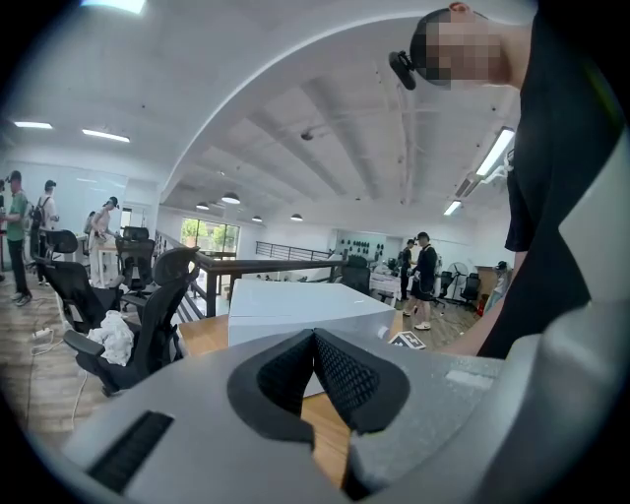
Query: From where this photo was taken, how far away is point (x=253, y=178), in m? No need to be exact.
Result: ~5.04 m
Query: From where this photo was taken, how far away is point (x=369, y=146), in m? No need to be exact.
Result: ~2.84 m
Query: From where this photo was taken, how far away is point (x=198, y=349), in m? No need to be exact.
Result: ~0.40 m
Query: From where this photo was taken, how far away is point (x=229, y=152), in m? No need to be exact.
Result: ~3.33 m
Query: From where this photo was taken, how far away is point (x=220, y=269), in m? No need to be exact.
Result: ~0.73 m
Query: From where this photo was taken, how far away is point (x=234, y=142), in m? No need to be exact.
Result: ~3.14 m
